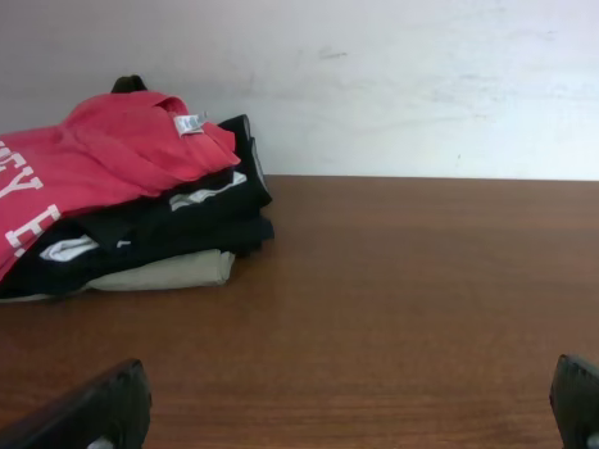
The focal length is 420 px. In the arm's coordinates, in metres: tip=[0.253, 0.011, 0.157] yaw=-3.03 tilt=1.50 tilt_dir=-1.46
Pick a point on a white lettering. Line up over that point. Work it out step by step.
White lettering: pixel (35, 184)
Spot straight below the gripper: below the picture
Error right in the picture: about -0.274 m
Error up in the picture: about 0.262 m
Picture right, in the arm's axes = (cos(yaw), sin(yaw)) = (cos(-3.03), sin(-3.03)) = (-0.994, -0.111)
Picture up, in the arm's axes = (-sin(yaw), cos(yaw)) = (0.111, -0.994)
Move = error right * picture right + error up * picture up = -0.274 * (-0.994, -0.111) + 0.262 * (0.111, -0.994) = (0.301, -0.230) m
New position = tip + move = (0.253, 0.011) + (0.301, -0.230) = (0.554, -0.219) m
Distance to move = sqrt(0.301^2 + (-0.230)^2) = 0.379 m
Already lined up (within 0.02 m)? 0.379 >= 0.02, so no
